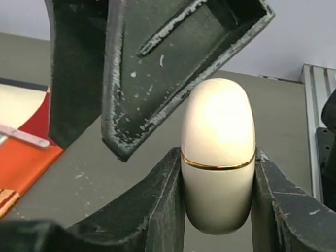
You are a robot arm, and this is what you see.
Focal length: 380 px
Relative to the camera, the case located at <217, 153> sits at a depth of 4.1 in.
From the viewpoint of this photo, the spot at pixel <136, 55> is 5.4 in away.
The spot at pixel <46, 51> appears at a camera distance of 30.0 in.
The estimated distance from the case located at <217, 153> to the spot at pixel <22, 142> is 20.0 in.
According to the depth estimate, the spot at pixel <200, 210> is 4.4 in from the camera.
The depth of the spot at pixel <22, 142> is 22.2 in.
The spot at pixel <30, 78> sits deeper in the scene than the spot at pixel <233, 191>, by 23.0 in.
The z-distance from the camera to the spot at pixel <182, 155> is 4.5 in.
